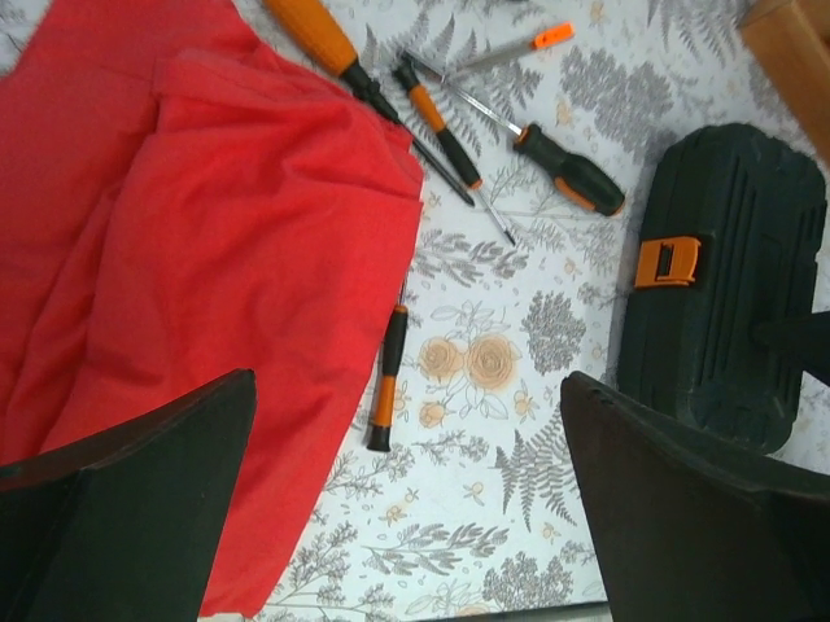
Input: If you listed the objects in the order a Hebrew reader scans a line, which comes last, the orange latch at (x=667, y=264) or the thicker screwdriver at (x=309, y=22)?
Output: The thicker screwdriver
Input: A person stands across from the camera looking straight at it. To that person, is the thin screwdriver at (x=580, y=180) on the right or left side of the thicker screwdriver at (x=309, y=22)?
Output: Left
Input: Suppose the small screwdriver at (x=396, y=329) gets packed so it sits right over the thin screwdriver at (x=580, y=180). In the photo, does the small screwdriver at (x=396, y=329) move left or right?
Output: Right
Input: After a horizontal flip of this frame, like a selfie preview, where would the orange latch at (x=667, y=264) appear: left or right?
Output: Left
